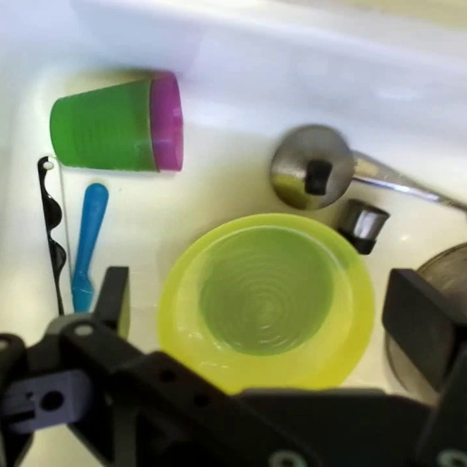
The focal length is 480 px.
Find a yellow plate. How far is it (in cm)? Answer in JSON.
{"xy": [267, 310], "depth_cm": 42.2}
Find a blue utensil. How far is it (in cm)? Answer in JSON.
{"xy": [97, 195], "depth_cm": 44.0}
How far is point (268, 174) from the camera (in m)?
0.439
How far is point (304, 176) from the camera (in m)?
0.420
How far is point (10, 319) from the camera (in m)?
0.474
